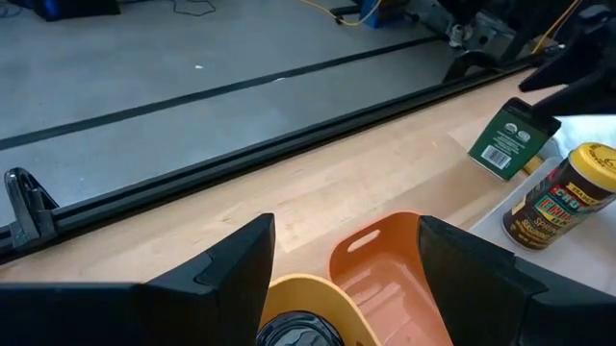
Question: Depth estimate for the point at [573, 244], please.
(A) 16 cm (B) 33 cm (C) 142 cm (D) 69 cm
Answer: (B) 33 cm

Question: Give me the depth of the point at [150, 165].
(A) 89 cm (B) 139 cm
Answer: (B) 139 cm

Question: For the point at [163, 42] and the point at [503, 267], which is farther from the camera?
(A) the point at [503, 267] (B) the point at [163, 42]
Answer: (B) the point at [163, 42]

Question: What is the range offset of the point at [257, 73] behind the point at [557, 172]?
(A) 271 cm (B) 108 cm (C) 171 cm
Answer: (C) 171 cm

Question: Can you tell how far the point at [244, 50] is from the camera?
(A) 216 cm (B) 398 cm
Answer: (A) 216 cm

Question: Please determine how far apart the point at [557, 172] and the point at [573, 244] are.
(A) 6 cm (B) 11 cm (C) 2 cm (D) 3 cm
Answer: (B) 11 cm

